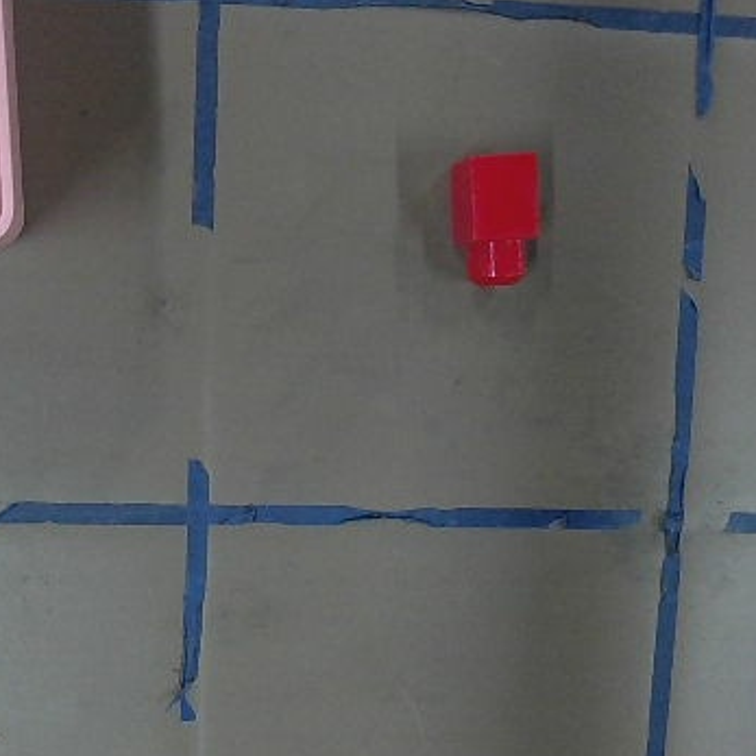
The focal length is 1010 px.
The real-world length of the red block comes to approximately 0.056 m.
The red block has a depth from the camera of 0.447 m.
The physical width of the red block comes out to 0.037 m.
